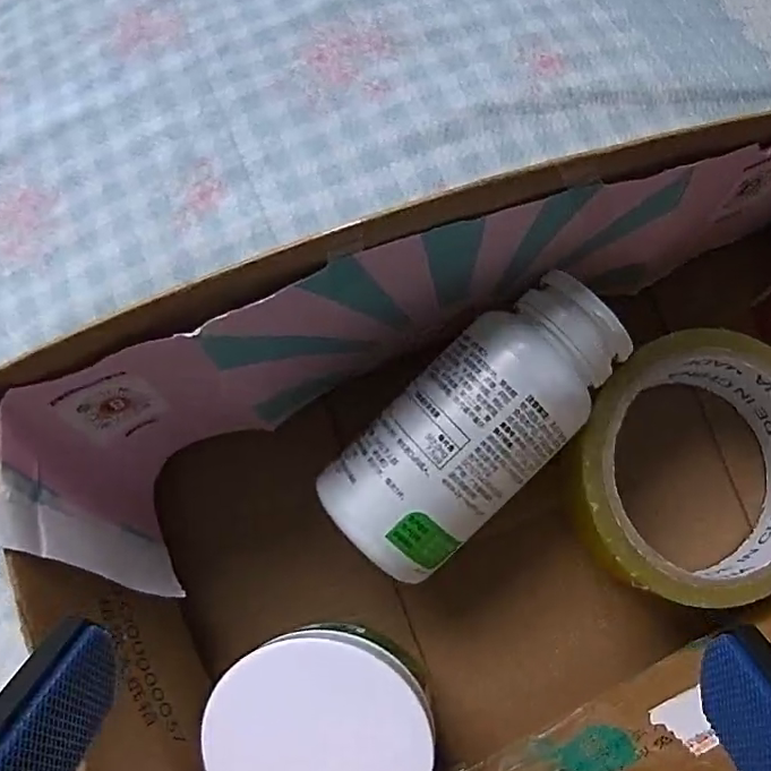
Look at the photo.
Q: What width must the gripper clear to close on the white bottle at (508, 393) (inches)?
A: approximately 1.9 in
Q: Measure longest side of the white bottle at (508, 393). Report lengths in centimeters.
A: approximately 11.1 cm
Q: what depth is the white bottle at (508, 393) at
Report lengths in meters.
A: approximately 0.213 m
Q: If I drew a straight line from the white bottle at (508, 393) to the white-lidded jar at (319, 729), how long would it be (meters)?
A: approximately 0.115 m
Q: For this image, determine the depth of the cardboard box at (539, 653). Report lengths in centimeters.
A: approximately 24.2 cm
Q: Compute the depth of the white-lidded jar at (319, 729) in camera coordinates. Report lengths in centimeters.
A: approximately 18.5 cm
